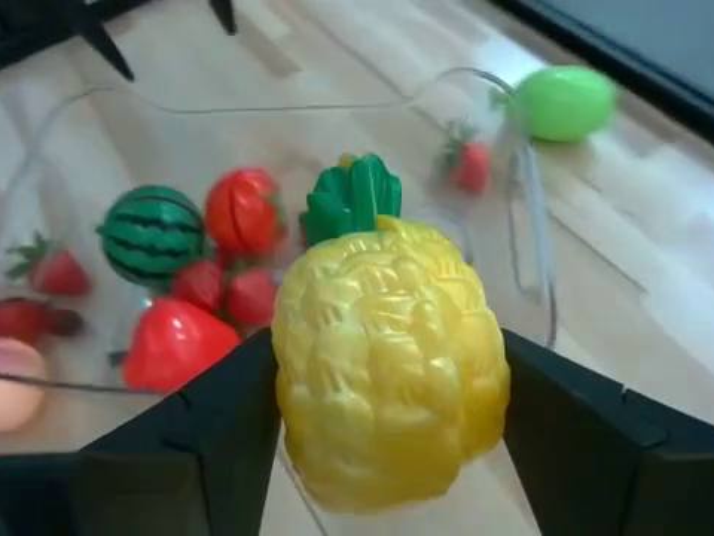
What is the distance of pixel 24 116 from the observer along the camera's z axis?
430 millimetres

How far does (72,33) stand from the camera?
48.3 centimetres

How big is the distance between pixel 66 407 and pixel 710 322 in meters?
0.384

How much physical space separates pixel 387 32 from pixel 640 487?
1.481ft

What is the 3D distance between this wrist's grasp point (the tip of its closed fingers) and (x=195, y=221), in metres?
0.220

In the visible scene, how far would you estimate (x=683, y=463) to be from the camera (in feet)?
0.179

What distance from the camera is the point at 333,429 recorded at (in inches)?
3.10

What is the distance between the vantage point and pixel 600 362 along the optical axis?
0.275m

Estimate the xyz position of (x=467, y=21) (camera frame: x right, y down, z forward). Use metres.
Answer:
(0.100, -0.223, 0.437)

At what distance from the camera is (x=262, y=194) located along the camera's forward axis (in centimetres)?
29.1

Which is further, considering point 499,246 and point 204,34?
point 204,34

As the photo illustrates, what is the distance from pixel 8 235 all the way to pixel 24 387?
0.490 feet

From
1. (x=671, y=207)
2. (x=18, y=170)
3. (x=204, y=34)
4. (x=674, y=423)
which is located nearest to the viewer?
(x=674, y=423)

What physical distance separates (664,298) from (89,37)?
35.4 centimetres

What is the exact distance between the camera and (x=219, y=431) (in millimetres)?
63

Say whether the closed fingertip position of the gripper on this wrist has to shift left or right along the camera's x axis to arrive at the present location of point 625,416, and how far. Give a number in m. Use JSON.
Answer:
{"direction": "right", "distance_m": 0.028}

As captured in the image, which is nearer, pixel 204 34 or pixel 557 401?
pixel 557 401

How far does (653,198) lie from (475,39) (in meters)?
0.206

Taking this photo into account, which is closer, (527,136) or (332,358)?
(332,358)

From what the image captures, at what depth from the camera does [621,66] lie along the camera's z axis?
0.375 metres

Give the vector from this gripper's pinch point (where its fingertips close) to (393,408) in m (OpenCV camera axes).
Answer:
(-0.004, 0.004, -0.031)

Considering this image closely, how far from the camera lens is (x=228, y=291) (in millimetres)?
285

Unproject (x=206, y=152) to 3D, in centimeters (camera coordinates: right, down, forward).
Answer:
(-12.1, -9.2, 38.5)

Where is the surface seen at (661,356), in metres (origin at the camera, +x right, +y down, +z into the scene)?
(0.172, 0.050, 0.274)

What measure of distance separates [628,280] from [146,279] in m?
0.293

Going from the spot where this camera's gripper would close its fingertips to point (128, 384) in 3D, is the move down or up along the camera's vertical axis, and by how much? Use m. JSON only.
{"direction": "down", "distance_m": 0.041}

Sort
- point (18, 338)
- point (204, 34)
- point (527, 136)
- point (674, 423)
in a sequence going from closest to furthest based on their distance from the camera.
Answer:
1. point (674, 423)
2. point (18, 338)
3. point (527, 136)
4. point (204, 34)
